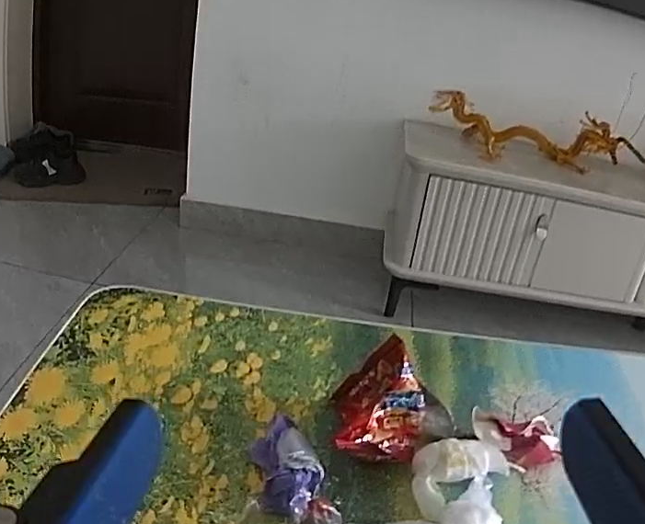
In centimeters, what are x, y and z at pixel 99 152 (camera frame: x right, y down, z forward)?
(-91.6, -44.2, 216.0)

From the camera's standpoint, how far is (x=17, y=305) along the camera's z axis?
122.1cm

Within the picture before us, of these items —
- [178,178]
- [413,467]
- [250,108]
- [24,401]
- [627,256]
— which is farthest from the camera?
[178,178]

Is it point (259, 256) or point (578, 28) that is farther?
point (259, 256)

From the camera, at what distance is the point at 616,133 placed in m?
1.333

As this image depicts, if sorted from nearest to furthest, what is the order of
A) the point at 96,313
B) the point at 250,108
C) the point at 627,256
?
1. the point at 96,313
2. the point at 627,256
3. the point at 250,108

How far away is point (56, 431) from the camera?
34.9 cm

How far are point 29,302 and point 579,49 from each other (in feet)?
4.910

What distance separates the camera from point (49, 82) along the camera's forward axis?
2.182 meters

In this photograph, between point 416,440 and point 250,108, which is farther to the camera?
point 250,108

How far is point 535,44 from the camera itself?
1.262 meters

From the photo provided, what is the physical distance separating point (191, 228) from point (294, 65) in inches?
22.54

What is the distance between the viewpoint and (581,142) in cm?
127.2

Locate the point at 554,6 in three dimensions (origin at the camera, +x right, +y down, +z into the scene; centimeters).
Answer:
(56.7, -63.3, 121.4)

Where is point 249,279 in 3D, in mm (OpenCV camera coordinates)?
(-187, 44, 1451)

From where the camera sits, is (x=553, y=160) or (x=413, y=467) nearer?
(x=413, y=467)

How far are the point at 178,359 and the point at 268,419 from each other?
3.71 inches

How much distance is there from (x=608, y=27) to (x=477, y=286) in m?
0.752

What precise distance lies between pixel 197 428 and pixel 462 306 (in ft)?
3.798

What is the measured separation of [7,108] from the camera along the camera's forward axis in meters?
2.043

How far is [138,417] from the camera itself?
104 millimetres

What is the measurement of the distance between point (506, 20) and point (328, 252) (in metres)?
0.802

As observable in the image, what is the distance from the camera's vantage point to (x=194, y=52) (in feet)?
4.761
